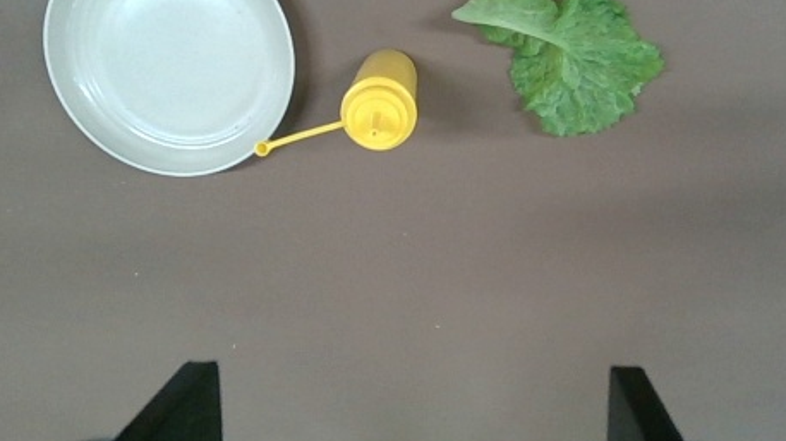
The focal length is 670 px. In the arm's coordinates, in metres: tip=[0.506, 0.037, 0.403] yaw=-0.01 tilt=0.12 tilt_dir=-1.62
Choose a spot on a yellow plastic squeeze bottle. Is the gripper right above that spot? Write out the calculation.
Yellow plastic squeeze bottle: pixel (378, 120)
Spot straight below the gripper: (448, 97)
Error right in the picture ~ -0.040 m
Error up in the picture ~ 0.012 m, ignoring height (the point only appears below the landing spot because of the viewpoint)
Picture right, in the arm's axes = (cos(yaw), sin(yaw)) = (cos(-0.01), sin(-0.01)) = (1.000, -0.010)
Picture up, in the arm's axes = (-sin(yaw), cos(yaw)) = (0.010, 1.000)
Move = error right * picture right + error up * picture up = -0.040 * (1.000, -0.010) + 0.012 * (0.010, 1.000) = (-0.040, 0.012) m
Goal = tip + move = (0.506, 0.037) + (-0.040, 0.012) = (0.466, 0.049) m
Length of the move = sqrt((-0.040)**2 + 0.012**2) = 0.042 m
Lined up (within 0.02 m)? 0.042 >= 0.02, so no
